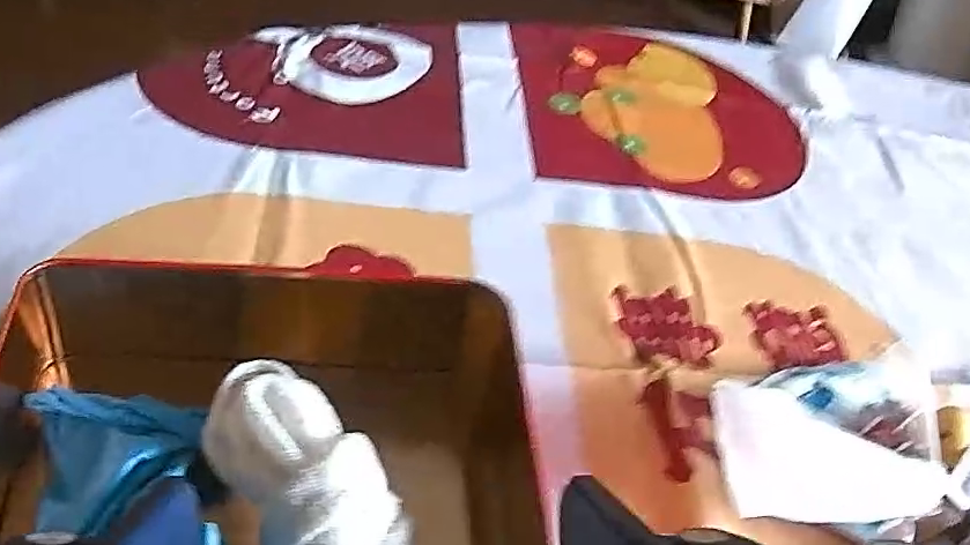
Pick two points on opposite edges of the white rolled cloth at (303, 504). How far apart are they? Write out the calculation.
Actual span ≈ 4.4 cm
Edge pixels: (258, 527), (383, 465)
Span in the image = √((383 − 258)² + (527 − 465)²) = 140 px
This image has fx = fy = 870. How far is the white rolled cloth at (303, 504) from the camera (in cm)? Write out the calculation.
Distance from the camera = focal length × actual span / span in the image = 870 × 4.4 / 140 = 27.3 cm
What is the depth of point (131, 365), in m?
0.347
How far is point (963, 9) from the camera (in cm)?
159.4
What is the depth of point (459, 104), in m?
0.538
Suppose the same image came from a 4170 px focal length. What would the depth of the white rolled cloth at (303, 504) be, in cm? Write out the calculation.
Distance from the camera = focal length × actual span / span in the image = 4170 × 4.4 / 140 = 131.1 cm
